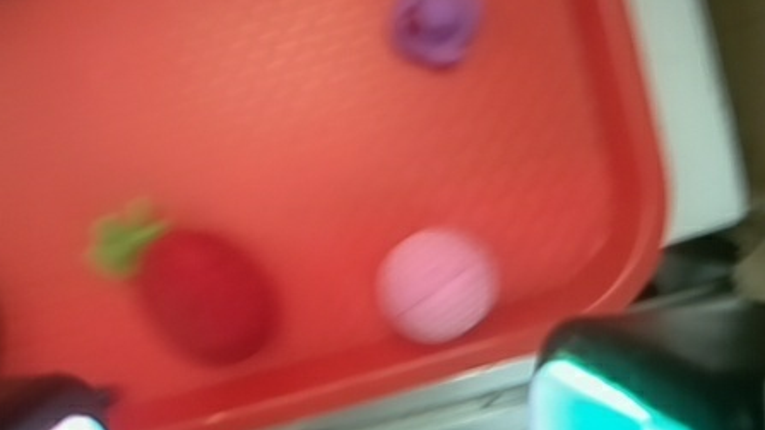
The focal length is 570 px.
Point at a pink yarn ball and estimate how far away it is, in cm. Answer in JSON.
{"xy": [437, 280], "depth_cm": 19.8}
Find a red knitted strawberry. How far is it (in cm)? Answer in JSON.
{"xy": [206, 292], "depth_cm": 19.5}
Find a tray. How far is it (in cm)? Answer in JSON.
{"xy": [194, 60], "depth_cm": 23.0}
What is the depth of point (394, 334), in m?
0.235
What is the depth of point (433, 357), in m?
0.223
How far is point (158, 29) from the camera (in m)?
0.229
